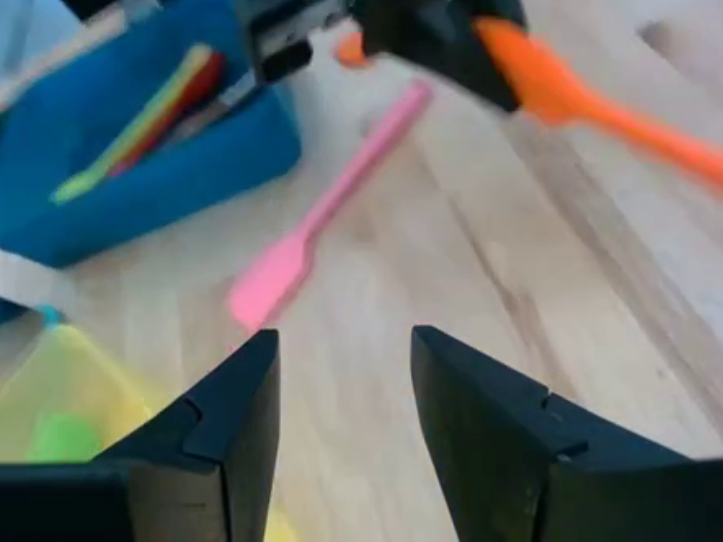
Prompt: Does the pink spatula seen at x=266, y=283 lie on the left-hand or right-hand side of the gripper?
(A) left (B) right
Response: A

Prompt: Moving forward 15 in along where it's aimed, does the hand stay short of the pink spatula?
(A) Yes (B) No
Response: B

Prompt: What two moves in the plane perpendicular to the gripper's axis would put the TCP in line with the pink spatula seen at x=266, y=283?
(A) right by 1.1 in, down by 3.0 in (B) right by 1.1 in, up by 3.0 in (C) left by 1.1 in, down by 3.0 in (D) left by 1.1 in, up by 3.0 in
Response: C

